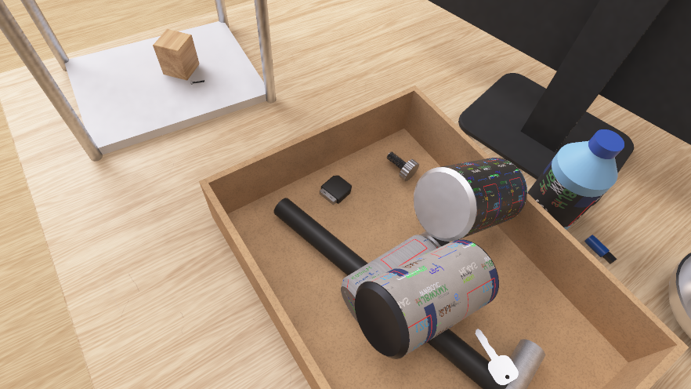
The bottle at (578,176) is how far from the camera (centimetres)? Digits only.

45.3

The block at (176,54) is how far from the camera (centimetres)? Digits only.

58.2

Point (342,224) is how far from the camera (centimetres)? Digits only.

51.5

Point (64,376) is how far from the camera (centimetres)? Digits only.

121.0

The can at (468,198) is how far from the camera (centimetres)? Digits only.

38.8

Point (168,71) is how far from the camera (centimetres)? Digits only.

61.4

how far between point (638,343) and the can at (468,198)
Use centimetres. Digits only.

23.6

